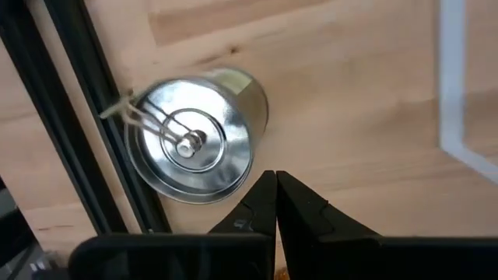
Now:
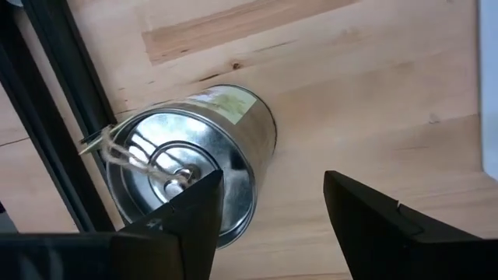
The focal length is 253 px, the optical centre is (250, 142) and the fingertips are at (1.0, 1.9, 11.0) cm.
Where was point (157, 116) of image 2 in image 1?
[171, 84]
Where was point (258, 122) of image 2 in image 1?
[254, 99]
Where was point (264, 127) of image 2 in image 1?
[259, 104]
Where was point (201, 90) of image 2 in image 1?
[203, 70]
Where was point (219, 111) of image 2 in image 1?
[225, 83]
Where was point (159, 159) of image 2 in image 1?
[169, 125]
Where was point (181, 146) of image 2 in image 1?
[190, 113]
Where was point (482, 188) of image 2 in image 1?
[438, 162]
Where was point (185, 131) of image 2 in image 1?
[195, 99]
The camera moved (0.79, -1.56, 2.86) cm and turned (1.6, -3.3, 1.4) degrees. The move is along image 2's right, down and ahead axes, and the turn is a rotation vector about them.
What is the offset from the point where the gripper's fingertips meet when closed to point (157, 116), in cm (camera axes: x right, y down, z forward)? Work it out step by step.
Same point in image 1: (171, 84)
Lens distortion: small
Without the rotation = (171, 84) rotated by (-1.6, 3.3, -1.4) degrees = (186, 94)
Shift in x = 186 - 157 = 29 px
Pixels from centre = 186 - 250 = -64 px
Depth = (focal length * move right - pixels from centre * move ahead) / shift = (253 * 0.79 - (-64) * 2.86) / 29 = (199.87 - (-183.04)) / 29 = 382.91 / 29 = 13.2 cm
Right of the camera = (x - centre x) * depth / focal length = (157 - 250) * 13.2 / 253 = -4.9 cm
Down from the camera = (y - centre y) * depth / focal length = (116 - 142) * 13.2 / 253 = -1.4 cm
Offset = (right, down, depth) - fingertips = (-4.9, -1.4, 13.2) - (1.0, 1.9, 11.0) = (-5.9, -3.3, 2.2) cm
Between the fingers? no
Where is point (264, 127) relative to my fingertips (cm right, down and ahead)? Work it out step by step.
Same point in image 1: (259, 104)
Lens distortion: small
Without the rotation = (259, 104) rotated by (-1.6, 3.3, -1.4) degrees = (273, 111)
Shift in y = 111 - 127 = -16 px
Pixels from centre = 111 - 142 = -31 px
Depth = (focal length * move down - pixels from centre * move ahead) / shift = (253 * (-1.56) - (-31) * 2.86) / (-16) = (-394.68 - (-88.66)) / (-16) = -306.02 / (-16) = 19.1 cm
Right of the camera = (x - centre x) * depth / focal length = (264 - 250) * 19.1 / 253 = 1.1 cm
Down from the camera = (y - centre y) * depth / focal length = (127 - 142) * 19.1 / 253 = -1.1 cm
Offset = (right, down, depth) - fingertips = (1.1, -1.1, 19.1) - (1.0, 1.9, 11.0) = (0.1, -3.0, 8.1) cm
Between the fingers? no
